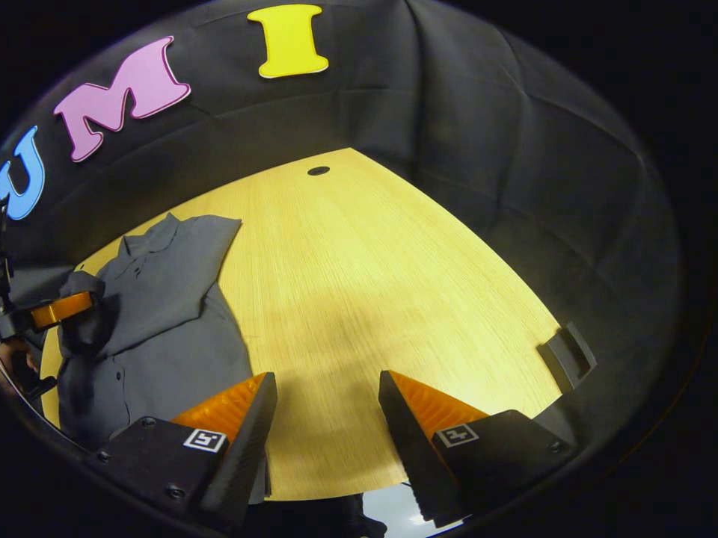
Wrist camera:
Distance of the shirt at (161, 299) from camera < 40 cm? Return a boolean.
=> True
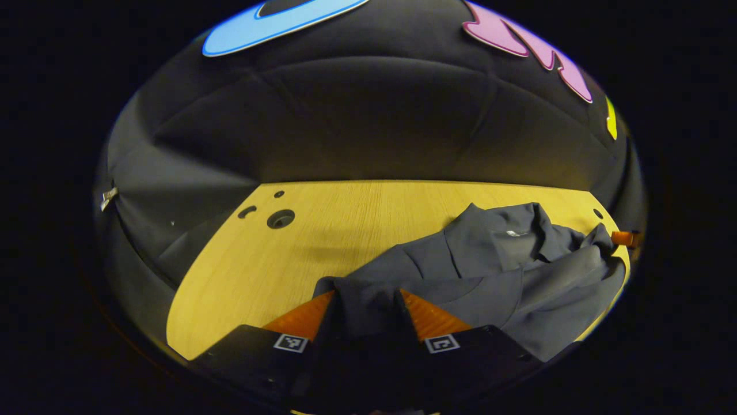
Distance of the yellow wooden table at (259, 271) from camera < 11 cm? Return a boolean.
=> False
